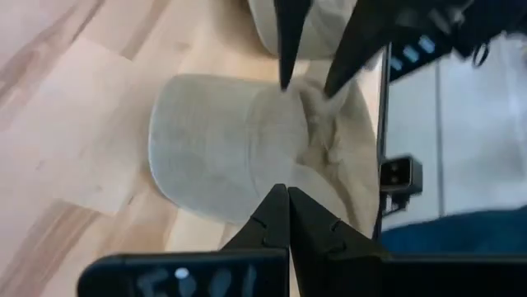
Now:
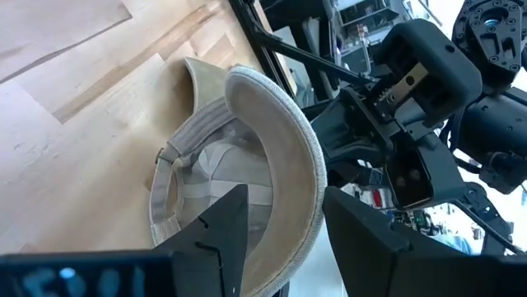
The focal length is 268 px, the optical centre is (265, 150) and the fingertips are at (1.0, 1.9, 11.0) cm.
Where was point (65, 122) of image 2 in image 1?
[135, 57]
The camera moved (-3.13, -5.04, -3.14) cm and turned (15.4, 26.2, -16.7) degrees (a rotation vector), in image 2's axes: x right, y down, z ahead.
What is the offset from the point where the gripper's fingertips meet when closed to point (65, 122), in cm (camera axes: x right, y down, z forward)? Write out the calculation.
In image 1: (135, 57)
Lens distortion: small
With the camera's turn undone = (135, 57) rotated by (-15.4, -26.2, 16.7) degrees = (-12, 49)
Shift in x = -12 − 65 = -77 px
Pixels from centre = -12 − 265 = -277 px
Depth = (focal length × move right − pixels from centre × move ahead) / shift = (268 × (-3.13) − (-277) × (-3.14)) / (-77) = (-838.84 − 869.78) / (-77) = -1708.62 / (-77) = 22.2 cm
Right of the camera ≈ -16.9 cm
Down from the camera ≈ -2.4 cm
From the fingertips = (right, down, depth) − fingertips = (-16.9, -2.4, 22.2) − (1.0, 1.9, 11.0) = (-17.9, -4.3, 11.2) cm
Between the fingers? no
